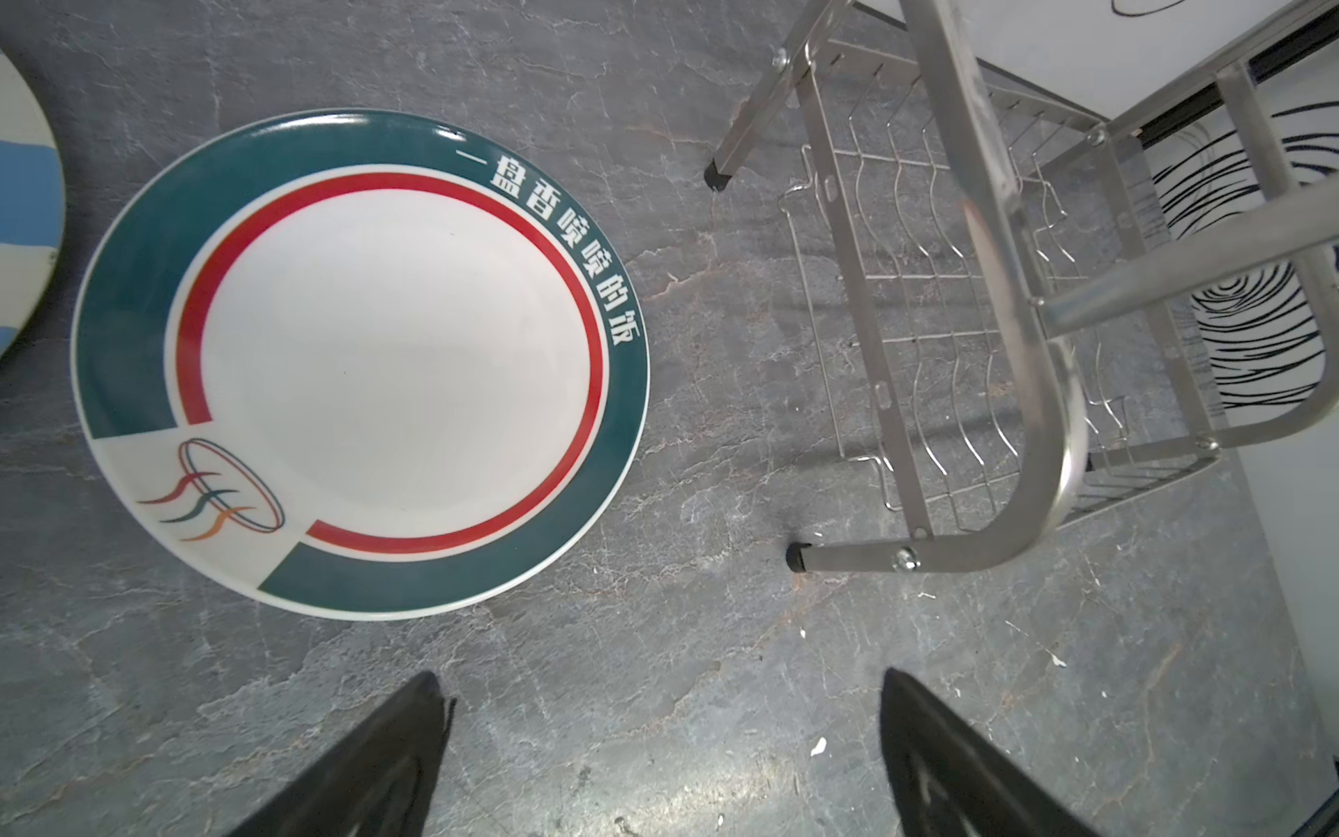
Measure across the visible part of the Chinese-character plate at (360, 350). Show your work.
Physical size ~ 19.7 cm
Edge pixels: (360, 110), (360, 619)
Size in pixels = 619 - 110 = 509 px
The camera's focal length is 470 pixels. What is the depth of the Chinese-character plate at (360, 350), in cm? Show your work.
Depth = focal length * physical size / size in pixels = 470 * 19.7 / 509 = 18.2 cm
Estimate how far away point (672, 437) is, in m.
0.255
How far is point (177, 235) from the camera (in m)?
0.174
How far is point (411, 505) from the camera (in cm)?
19.6
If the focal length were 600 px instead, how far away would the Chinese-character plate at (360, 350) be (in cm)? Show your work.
Depth = focal length * physical size / size in pixels = 600 * 19.7 / 509 = 23.2 cm
